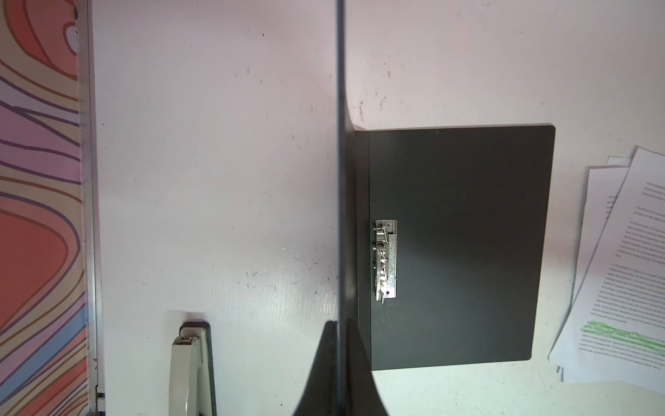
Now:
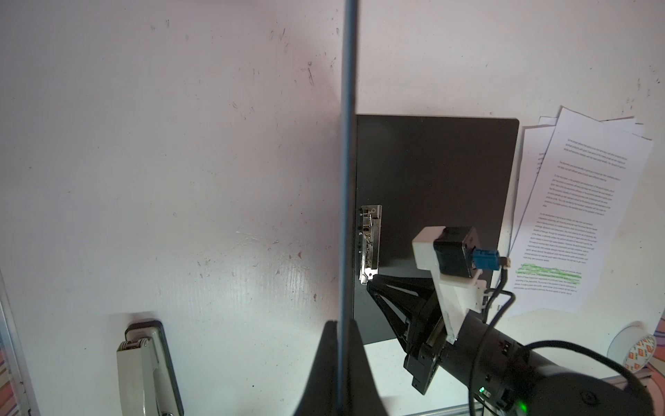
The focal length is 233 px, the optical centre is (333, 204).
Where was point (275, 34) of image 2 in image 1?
[333, 78]
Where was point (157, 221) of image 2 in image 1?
[218, 232]
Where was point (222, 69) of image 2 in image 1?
[286, 106]
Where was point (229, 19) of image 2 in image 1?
[296, 67]
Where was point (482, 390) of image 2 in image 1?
moved
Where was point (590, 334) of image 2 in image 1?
out of view
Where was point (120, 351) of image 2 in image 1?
[174, 344]
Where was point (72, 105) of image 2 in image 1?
[170, 134]
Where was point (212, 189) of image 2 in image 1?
[266, 208]
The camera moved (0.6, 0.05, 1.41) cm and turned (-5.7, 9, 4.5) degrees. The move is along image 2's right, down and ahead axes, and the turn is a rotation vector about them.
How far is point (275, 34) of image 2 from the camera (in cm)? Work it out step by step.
Same point in image 1: (333, 78)
Lens distortion: small, but non-square pixels can throw off triangulation
Estimated depth ≈ 23.8 cm
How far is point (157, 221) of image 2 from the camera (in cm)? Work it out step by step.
Same point in image 1: (218, 232)
Lens distortion: small
Corrected for the turn = (218, 232) rotated by (5.7, -9, -4.5) degrees = (172, 221)
Shift in x = 172 − 157 = 15 px
Pixels from centre = 172 − 333 = -161 px
Depth = (focal length × move right − pixels from centre × move ahead) / shift = (233 × 0.6 − (-161) × 1.41) / 15 = (139.8 − (-227.01)) / 15 = 366.81 / 15 = 24.5 cm
